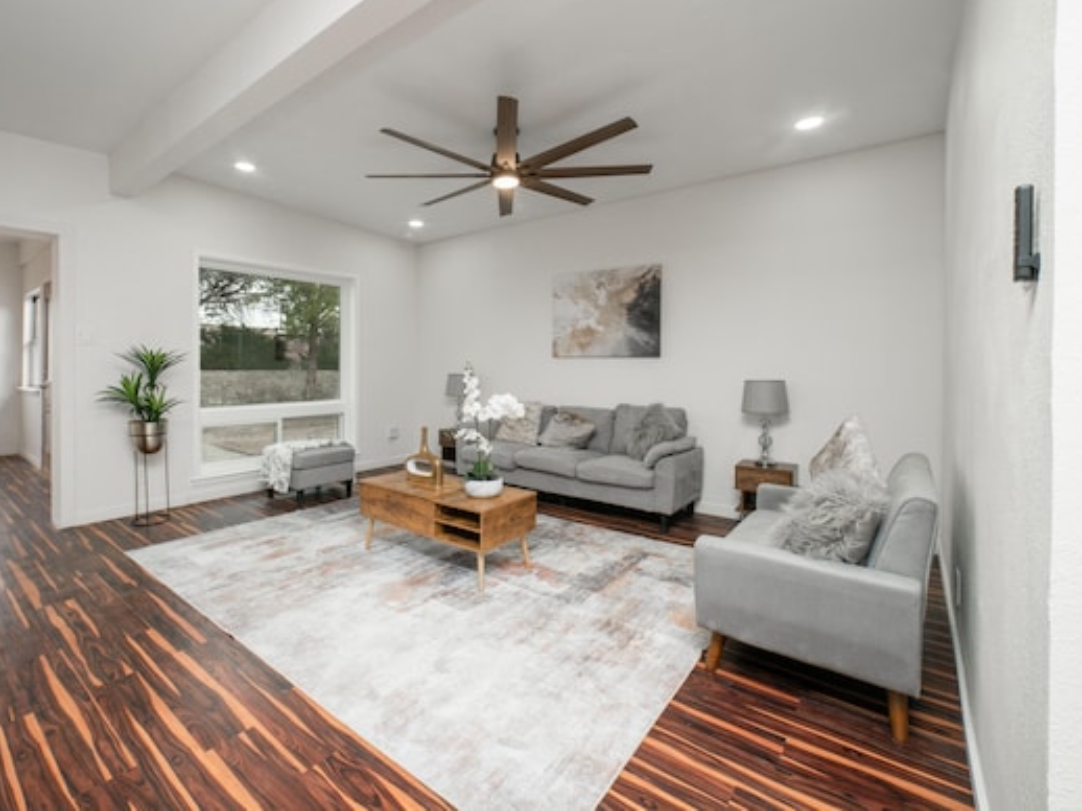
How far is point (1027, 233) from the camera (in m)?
1.009
